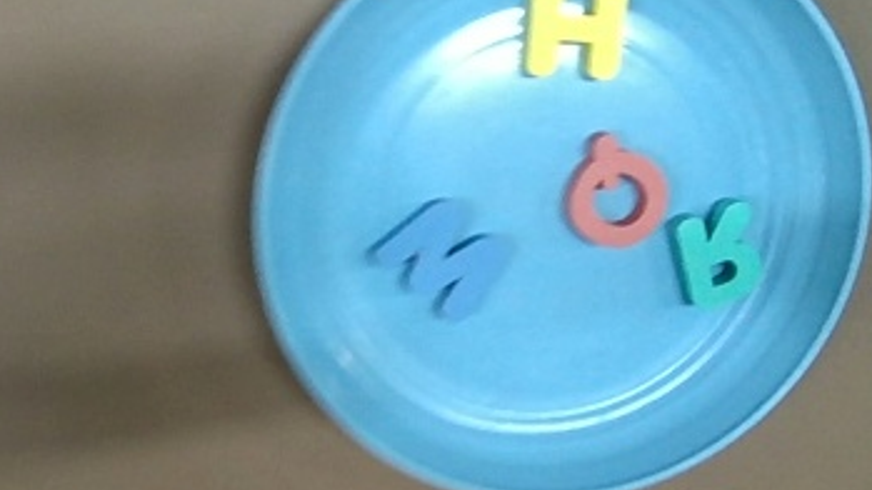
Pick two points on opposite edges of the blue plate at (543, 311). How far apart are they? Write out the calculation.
True span ≈ 19.7 cm
Opposite edges: (256, 198), (868, 198)
Span in pixels = 868 − 256 = 612 px
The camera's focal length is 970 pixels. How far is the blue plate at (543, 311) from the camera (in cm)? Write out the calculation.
Depth = focal length × true span ÷ span in pixels = 970 × 19.7 ÷ 612 = 31.2 cm
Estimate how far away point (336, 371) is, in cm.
32.6
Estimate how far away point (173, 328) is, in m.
0.339
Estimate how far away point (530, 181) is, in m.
0.326
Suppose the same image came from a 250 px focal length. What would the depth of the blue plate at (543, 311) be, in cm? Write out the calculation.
Depth = focal length × true span ÷ span in pixels = 250 × 19.7 ÷ 612 = 8.0 cm
